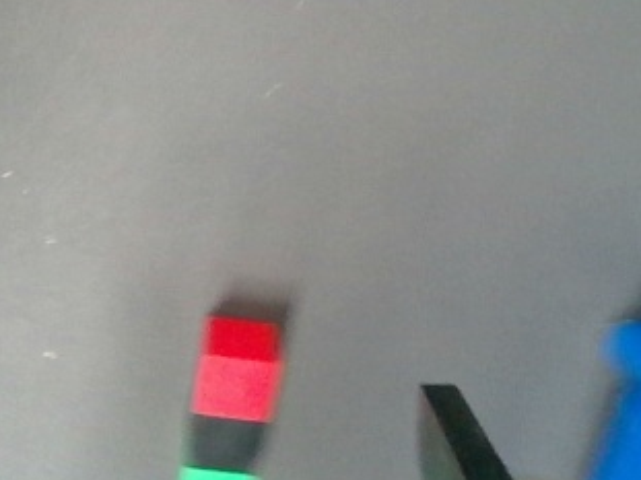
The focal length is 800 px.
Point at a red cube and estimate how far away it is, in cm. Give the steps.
Location: (240, 367)
Edge pixels: (231, 416), (247, 320)
Span in pixels = sqrt((247 - 231)^2 + (416 - 320)^2) = 97 px
Real span: about 4.7 cm
Distance from the camera = focal length * real span / span in pixels = 800 * 4.7 / 97 = 38.8 cm
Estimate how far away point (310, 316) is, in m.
0.412
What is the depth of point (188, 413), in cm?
42.5
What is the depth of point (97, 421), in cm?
42.5
